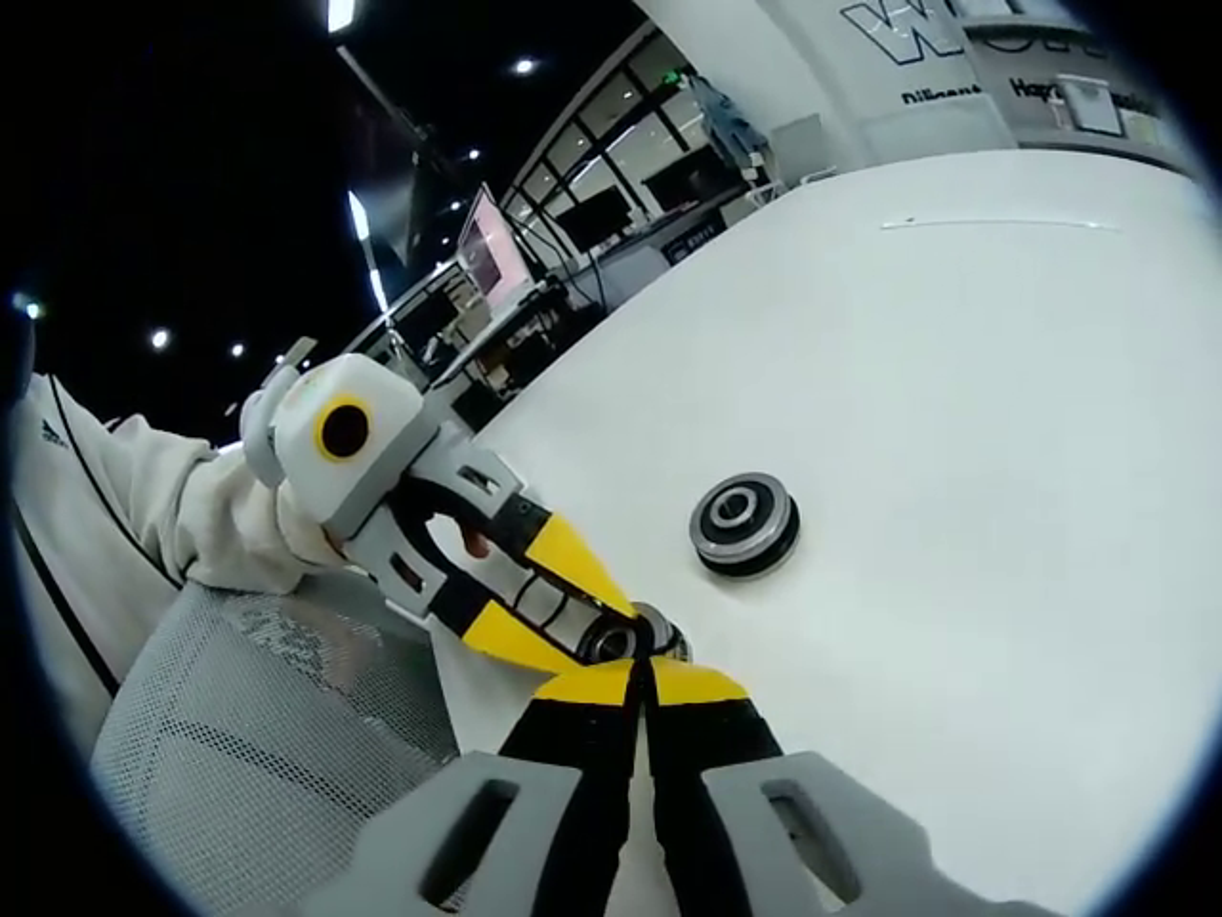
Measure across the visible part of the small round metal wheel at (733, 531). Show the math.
True span ≈ 4.0 cm
Edge pixels: (696, 551), (793, 502)
Span in pixels = √((793 - 696)² + (551 - 502)²) = 109 px
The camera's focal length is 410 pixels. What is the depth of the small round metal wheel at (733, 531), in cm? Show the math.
Depth = focal length × true span / span in pixels = 410 × 4.0 / 109 = 15.0 cm
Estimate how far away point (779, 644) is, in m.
0.118
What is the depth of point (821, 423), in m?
0.183
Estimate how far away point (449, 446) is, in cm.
16.2
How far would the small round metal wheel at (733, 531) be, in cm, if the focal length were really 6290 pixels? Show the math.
Depth = focal length × true span / span in pixels = 6290 × 4.0 / 109 = 230.8 cm
